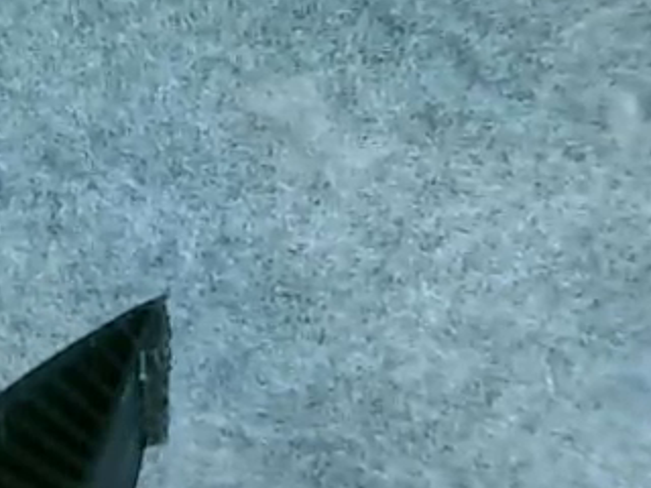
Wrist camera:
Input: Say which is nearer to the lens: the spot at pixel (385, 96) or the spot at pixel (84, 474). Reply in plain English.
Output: From the camera's viewpoint, the closer of the spot at pixel (385, 96) and the spot at pixel (84, 474) is the spot at pixel (84, 474).
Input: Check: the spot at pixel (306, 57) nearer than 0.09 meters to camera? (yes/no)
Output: No
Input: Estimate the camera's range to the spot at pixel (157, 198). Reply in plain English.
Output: From the lens, the spot at pixel (157, 198) is about 0.164 meters away.
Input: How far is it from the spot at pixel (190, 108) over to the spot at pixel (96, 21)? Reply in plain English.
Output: Measured point to point, the spot at pixel (190, 108) and the spot at pixel (96, 21) are 0.023 meters apart.
